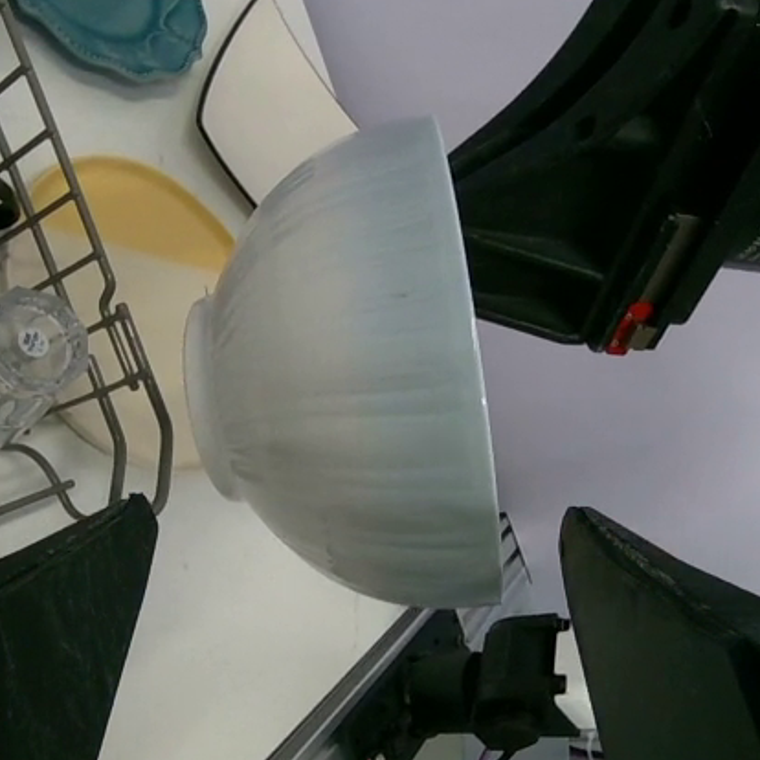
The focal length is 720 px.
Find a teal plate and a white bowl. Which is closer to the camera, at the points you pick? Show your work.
Teal plate: pixel (142, 33), depth ≈ 50.5 cm
White bowl: pixel (335, 377), depth ≈ 13.5 cm
Comparison: 13.5 < 50.5
Closer to the camera: white bowl
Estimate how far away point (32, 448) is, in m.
0.367
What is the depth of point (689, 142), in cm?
18.5
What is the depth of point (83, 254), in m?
0.426
